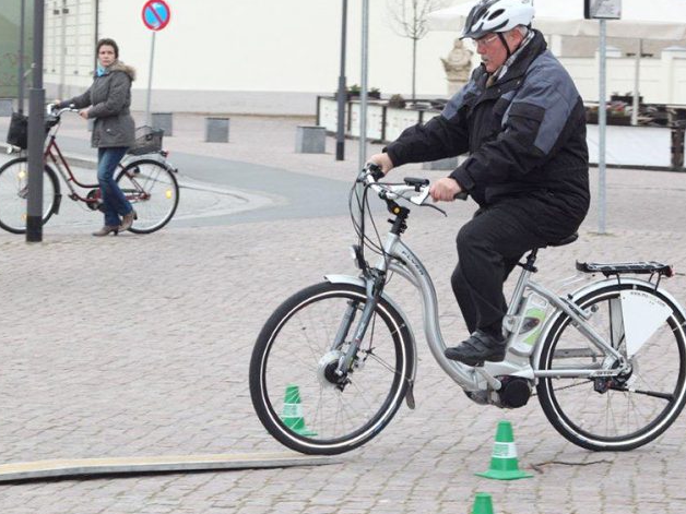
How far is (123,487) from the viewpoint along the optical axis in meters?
6.01

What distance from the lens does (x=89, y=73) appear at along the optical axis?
5559 cm

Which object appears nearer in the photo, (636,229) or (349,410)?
(349,410)

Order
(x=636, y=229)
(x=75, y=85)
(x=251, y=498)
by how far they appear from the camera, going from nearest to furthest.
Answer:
(x=251, y=498) → (x=636, y=229) → (x=75, y=85)

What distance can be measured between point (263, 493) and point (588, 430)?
1.47 m

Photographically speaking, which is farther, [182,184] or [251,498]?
[182,184]

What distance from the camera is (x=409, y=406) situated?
668cm

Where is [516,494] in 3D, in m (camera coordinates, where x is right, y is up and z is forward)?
(0.60, -0.82, 5.93)

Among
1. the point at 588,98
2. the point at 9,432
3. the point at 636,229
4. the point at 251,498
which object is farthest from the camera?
the point at 588,98

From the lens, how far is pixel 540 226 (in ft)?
21.1

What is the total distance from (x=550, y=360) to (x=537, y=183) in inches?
27.5

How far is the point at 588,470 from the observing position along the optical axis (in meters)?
6.40

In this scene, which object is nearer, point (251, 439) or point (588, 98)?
point (251, 439)

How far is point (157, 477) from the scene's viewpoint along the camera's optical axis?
6171mm

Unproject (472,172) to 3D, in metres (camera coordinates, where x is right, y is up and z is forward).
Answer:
(0.47, 0.31, 6.26)

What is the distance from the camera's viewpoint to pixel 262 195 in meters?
20.6

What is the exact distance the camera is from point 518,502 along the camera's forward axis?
5.81 metres

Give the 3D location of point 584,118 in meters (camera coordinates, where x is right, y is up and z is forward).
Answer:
(0.91, 0.52, 6.46)

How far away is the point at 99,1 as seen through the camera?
54.3 metres

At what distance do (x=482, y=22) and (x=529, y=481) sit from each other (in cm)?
169

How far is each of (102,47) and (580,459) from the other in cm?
943

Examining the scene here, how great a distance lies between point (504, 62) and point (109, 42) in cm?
928

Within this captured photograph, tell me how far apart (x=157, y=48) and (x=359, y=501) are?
158 feet
